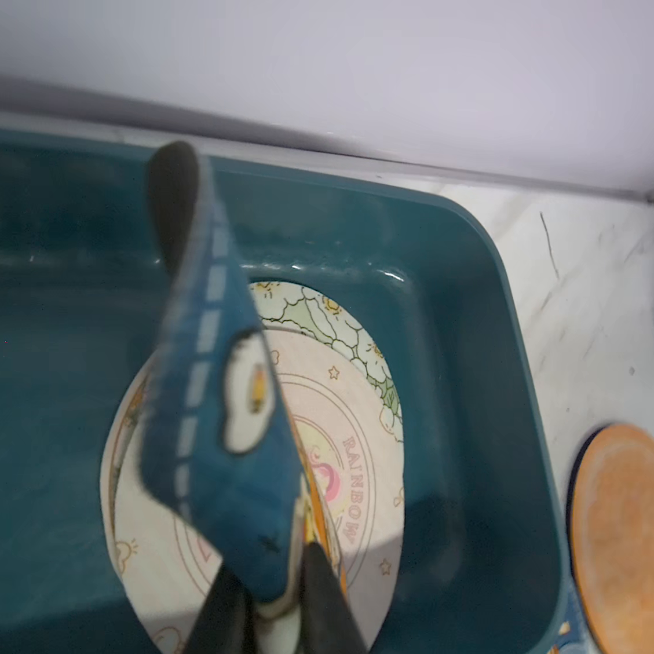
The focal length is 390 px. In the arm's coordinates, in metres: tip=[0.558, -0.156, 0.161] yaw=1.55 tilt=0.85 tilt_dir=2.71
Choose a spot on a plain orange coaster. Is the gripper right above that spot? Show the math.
Plain orange coaster: at (635, 541)
Going straight down, the gripper lands at: (187, 513)
Error right in the image ≈ 0.417 m
Error up in the image ≈ -0.044 m
Image right, in the arm's axes = (cos(yaw), sin(yaw)) = (cos(1.55), sin(1.55)) = (0.021, 1.000)
Image up, in the arm's axes = (-sin(yaw), cos(yaw)) = (-1.000, 0.021)
Move = error right * image right + error up * image up = 0.417 * (0.021, 1.000) + (-0.044) * (-1.000, 0.021) = (0.053, 0.416) m
New position = tip + move = (0.558, -0.156) + (0.053, 0.416) = (0.611, 0.260) m
Length of the move = sqrt(0.053^2 + 0.416^2) = 0.419 m
Lined up (within 0.02 m)? 0.419 >= 0.02, so no
